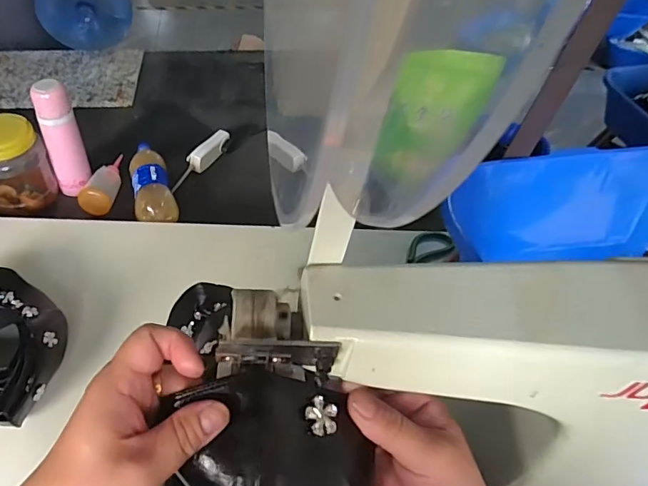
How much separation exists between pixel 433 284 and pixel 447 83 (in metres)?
0.722

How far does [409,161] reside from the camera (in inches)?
38.10

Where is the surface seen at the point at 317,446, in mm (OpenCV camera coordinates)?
(-6, 110, 257)

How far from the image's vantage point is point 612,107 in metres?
1.625

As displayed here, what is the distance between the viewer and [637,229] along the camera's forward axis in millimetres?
831

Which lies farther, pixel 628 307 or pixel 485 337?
pixel 628 307

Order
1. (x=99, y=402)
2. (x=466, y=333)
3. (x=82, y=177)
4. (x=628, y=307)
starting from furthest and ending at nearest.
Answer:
(x=82, y=177)
(x=628, y=307)
(x=466, y=333)
(x=99, y=402)

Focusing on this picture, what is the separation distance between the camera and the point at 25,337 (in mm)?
534

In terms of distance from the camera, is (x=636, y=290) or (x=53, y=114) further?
(x=53, y=114)

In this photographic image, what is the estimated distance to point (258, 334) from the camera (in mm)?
245

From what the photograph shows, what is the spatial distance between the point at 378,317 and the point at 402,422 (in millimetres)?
72

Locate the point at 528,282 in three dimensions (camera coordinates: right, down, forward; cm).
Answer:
(10.9, 2.1, 28.1)

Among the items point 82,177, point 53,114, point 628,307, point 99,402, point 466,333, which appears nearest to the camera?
point 99,402

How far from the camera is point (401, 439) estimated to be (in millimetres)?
274

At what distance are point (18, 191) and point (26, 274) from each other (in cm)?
24.4

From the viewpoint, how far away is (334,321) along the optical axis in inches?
9.66

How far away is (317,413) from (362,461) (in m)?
0.047

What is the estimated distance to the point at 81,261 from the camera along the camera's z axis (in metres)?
0.673

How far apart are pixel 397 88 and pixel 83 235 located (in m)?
0.656

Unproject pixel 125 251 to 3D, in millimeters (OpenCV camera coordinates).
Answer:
(-308, 14, 667)

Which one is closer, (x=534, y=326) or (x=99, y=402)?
(x=99, y=402)

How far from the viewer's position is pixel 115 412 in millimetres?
216

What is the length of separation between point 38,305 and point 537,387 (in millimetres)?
591
